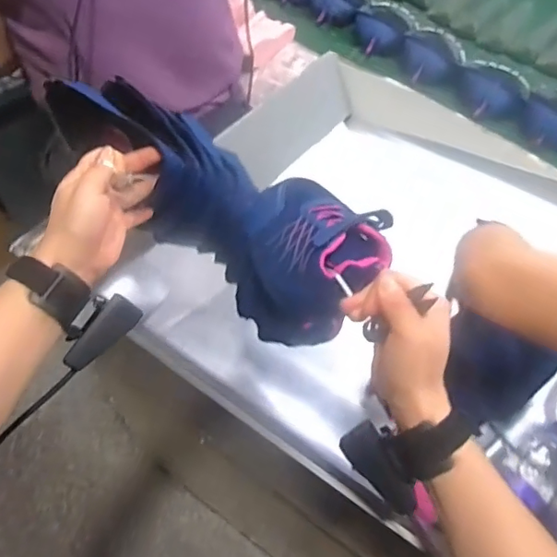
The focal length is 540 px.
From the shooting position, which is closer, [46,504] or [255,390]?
[255,390]

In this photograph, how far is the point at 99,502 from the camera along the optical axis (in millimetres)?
1407

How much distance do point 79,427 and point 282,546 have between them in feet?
2.04

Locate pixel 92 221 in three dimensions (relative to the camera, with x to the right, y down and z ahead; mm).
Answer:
(-147, -45, 430)

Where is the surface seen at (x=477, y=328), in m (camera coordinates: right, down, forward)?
(0.254, 0.064, 0.696)

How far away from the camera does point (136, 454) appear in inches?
57.45

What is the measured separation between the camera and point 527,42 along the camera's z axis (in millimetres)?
1313

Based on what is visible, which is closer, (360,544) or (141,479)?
(360,544)

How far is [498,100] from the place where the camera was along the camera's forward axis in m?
1.16

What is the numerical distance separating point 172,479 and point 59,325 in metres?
1.12

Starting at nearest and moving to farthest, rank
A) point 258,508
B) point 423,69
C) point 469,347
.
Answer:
1. point 469,347
2. point 423,69
3. point 258,508

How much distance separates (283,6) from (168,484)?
130.2 cm

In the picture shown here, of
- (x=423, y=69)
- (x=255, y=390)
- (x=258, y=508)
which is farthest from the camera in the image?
(x=258, y=508)

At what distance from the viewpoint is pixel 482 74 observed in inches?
46.86

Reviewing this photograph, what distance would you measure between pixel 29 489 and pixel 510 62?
160.0 cm

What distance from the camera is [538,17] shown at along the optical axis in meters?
1.33

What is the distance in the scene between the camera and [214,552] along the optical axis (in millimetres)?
1331

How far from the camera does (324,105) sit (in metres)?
1.04

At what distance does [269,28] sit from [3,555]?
1425mm

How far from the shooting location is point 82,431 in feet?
4.83

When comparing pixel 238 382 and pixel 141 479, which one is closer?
pixel 238 382

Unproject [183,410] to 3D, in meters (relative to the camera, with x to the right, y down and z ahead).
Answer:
(-0.259, 0.363, 1.493)

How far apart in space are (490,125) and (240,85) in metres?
0.53
